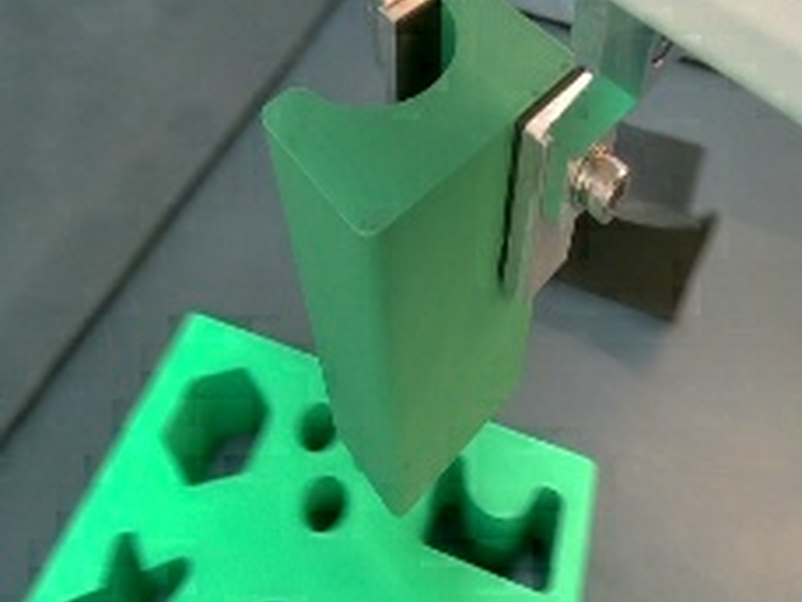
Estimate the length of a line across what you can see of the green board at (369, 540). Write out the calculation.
True span ~ 24.1 cm
Edges: (61, 540), (586, 540)
Apparent span = 586 - 61 = 525 px
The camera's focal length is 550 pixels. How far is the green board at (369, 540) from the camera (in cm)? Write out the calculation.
Depth = focal length * true span / apparent span = 550 * 24.1 / 525 = 25.2 cm
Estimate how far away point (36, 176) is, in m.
0.324
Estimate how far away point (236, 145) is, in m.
0.456
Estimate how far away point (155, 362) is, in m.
0.355
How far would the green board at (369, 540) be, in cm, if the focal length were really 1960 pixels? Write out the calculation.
Depth = focal length * true span / apparent span = 1960 * 24.1 / 525 = 90.0 cm
